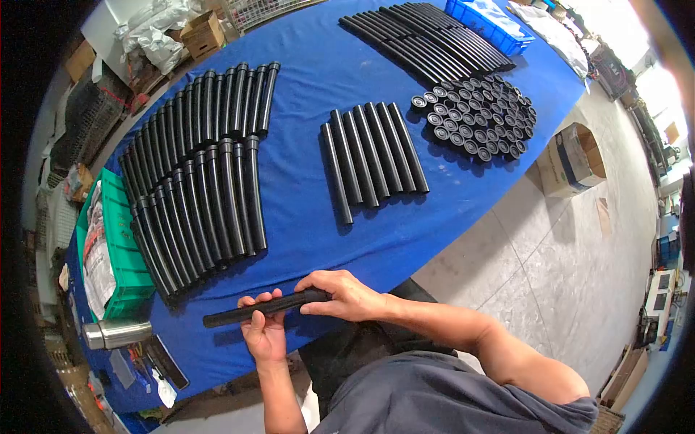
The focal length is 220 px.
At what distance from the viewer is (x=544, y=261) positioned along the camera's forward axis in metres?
1.06

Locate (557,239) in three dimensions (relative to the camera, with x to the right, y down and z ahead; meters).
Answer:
(1.365, 0.135, 1.065)

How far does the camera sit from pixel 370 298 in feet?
1.08

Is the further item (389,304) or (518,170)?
(518,170)

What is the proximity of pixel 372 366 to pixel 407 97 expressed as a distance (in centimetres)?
60.1

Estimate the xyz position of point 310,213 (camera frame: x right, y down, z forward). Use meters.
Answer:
(-0.094, -0.013, 0.415)

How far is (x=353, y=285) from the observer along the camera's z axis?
323 mm

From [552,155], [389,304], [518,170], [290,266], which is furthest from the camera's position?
[552,155]

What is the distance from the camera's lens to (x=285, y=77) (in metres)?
0.48

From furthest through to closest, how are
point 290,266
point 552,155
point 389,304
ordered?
point 552,155, point 290,266, point 389,304

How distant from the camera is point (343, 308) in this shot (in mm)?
314

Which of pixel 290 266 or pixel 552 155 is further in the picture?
pixel 552 155

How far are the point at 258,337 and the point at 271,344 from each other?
0.04m

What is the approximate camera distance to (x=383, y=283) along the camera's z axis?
0.41 m

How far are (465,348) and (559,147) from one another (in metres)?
1.35

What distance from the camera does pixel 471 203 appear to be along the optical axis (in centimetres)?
43.2

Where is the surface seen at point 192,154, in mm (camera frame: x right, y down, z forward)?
(-372, -146, 372)

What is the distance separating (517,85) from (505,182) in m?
0.36

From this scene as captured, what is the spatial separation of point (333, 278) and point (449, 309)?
0.21 meters

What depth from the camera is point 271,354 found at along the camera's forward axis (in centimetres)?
31.1

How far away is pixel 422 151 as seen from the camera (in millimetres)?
447

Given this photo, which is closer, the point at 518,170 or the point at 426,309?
the point at 426,309

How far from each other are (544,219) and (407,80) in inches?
51.88
